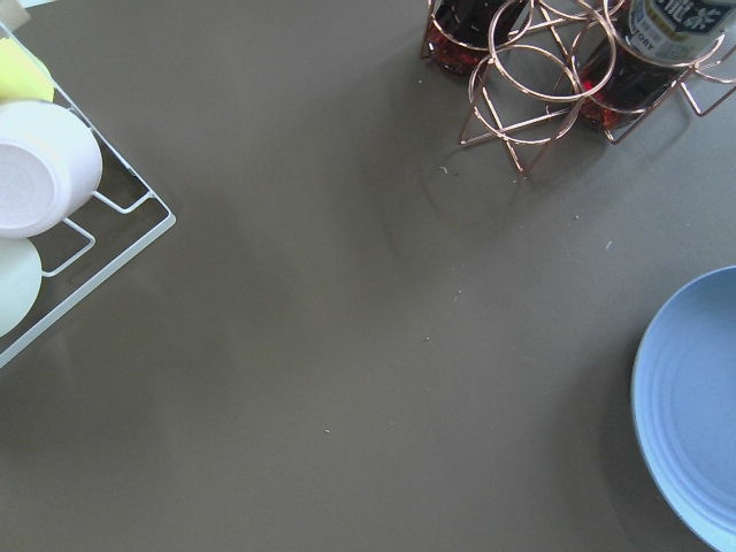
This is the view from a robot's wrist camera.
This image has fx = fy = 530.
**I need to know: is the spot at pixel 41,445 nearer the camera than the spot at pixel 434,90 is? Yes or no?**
yes

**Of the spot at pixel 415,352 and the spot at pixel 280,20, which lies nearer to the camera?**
the spot at pixel 415,352

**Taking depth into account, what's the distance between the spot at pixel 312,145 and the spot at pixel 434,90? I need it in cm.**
around 12.0 centimetres

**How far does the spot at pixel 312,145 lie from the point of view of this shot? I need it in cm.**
around 45.2 centimetres

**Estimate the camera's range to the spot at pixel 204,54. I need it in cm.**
around 46.8 centimetres

